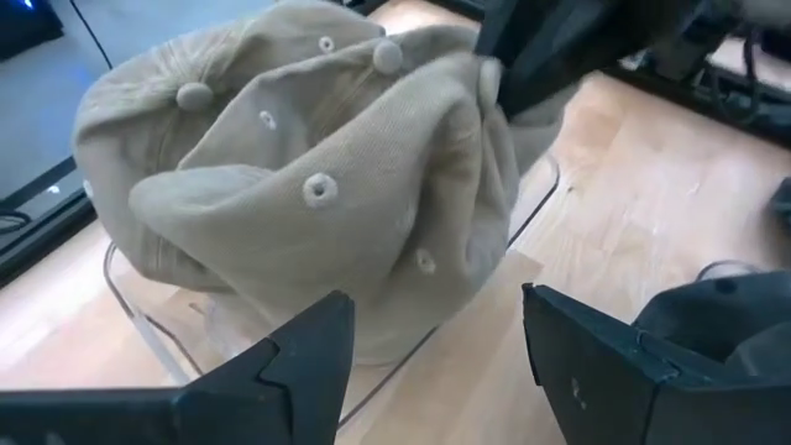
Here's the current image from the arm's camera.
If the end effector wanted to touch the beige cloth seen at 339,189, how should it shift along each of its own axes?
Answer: left: 0.029m, up: 0.023m and forward: 0.027m
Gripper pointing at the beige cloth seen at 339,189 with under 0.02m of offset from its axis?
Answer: nope
